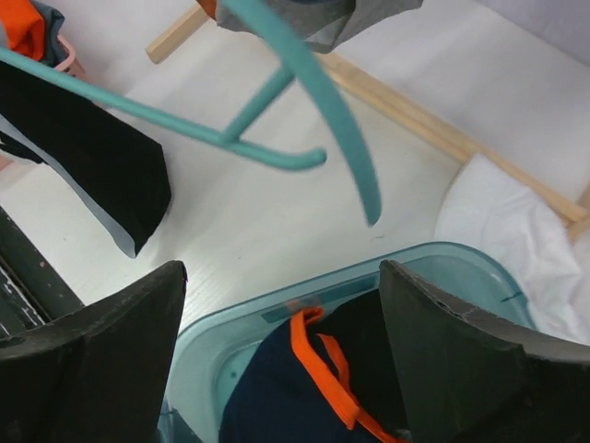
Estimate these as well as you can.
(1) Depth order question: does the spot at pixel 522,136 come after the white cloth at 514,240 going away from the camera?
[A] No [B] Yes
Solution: B
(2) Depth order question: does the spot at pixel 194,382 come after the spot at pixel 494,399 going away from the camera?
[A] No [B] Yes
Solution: B
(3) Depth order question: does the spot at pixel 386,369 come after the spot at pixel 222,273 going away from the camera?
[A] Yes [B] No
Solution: B
